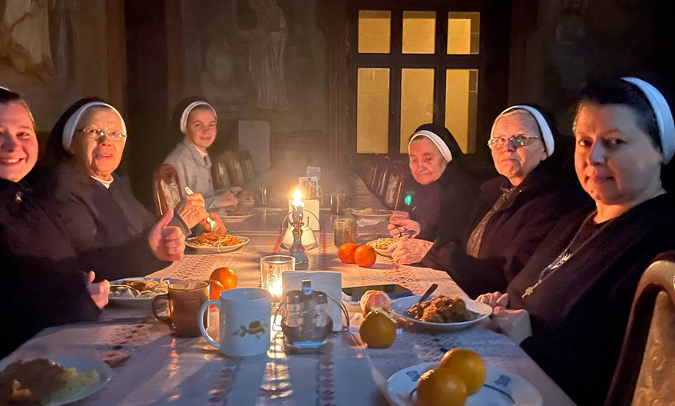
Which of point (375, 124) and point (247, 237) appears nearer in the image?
point (247, 237)

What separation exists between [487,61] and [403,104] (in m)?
1.12

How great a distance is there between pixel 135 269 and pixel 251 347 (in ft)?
3.44

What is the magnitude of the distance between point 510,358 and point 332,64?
610 cm

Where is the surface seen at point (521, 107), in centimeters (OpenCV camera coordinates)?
(82, -43, 288)

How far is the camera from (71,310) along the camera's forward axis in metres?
1.74

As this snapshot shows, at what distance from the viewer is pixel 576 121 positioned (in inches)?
76.8

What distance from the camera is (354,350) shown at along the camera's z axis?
1.53 m

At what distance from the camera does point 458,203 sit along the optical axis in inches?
155

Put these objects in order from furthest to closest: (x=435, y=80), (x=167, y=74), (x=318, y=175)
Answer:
(x=435, y=80) → (x=167, y=74) → (x=318, y=175)

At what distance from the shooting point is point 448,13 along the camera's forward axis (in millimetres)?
7707

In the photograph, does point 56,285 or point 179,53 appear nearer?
point 56,285

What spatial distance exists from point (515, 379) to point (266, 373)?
51 cm

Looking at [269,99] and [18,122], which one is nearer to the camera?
[18,122]

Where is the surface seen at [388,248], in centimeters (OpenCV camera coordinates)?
(21, 19, 262)

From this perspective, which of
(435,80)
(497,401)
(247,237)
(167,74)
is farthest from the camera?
(435,80)

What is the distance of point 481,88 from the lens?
25.8 ft

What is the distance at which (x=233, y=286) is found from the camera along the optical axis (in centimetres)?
190

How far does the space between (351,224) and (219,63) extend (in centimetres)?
482

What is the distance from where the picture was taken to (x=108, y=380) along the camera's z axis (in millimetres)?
1231

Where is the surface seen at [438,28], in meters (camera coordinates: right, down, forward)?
(1.21, -2.09, 7.72)

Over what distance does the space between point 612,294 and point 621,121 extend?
479mm

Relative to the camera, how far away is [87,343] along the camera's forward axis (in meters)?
1.57
